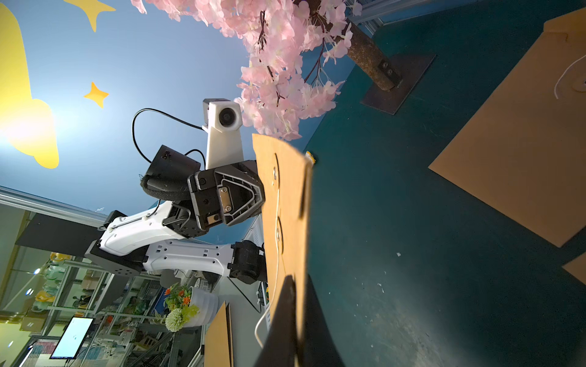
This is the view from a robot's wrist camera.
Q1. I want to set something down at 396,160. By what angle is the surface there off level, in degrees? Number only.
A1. 0

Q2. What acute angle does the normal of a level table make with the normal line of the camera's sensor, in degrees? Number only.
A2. 61

